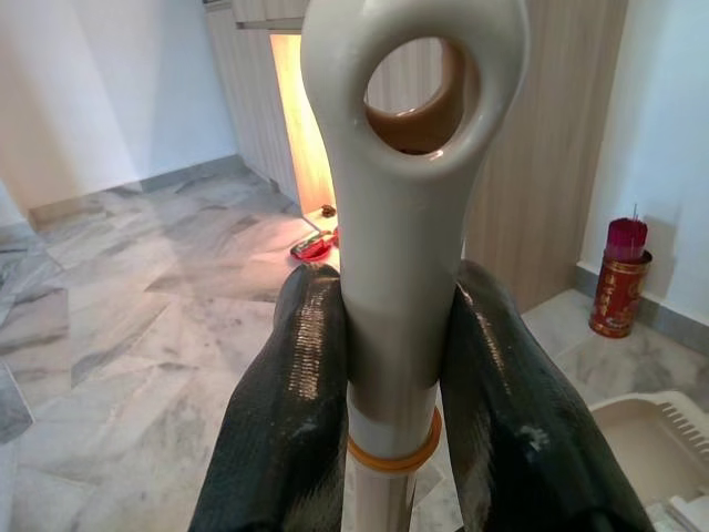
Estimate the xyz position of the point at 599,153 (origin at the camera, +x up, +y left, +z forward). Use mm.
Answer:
(270, -590, 1101)

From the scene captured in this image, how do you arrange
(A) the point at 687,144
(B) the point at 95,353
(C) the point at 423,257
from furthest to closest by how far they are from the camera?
(B) the point at 95,353
(A) the point at 687,144
(C) the point at 423,257

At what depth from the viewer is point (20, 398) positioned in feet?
3.831

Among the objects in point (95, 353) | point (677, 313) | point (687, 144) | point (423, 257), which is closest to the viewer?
point (423, 257)

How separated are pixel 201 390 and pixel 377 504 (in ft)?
3.626

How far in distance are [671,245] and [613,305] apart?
184 mm

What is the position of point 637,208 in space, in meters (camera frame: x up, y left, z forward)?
(0.131, -0.666, 1.074)

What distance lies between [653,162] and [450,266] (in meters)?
1.151

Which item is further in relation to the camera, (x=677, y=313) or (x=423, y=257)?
(x=677, y=313)

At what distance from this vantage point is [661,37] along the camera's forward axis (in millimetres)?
906

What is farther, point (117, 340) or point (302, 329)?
point (117, 340)

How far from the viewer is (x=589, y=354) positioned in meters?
1.087

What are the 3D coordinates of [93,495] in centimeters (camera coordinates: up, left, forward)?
(-47.1, 53.5, 91.6)

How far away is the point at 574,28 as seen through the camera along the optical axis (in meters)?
0.878

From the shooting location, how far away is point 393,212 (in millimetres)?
64

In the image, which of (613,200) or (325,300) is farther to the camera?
(613,200)

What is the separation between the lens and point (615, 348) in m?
1.096

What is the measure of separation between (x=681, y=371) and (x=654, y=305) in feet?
0.553

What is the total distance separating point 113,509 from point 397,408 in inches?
40.95

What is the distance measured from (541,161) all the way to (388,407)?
1026 mm

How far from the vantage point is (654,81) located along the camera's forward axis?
3.103 feet

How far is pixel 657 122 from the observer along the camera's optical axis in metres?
0.967

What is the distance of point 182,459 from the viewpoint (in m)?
0.967
